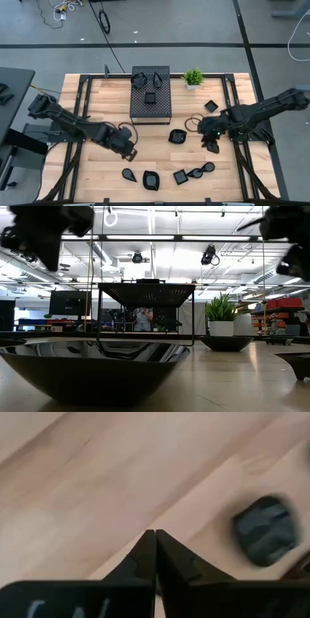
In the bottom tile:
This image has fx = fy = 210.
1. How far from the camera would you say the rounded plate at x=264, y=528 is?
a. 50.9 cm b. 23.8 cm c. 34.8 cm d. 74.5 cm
b.
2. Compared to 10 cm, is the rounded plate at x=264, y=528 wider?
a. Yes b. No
b.
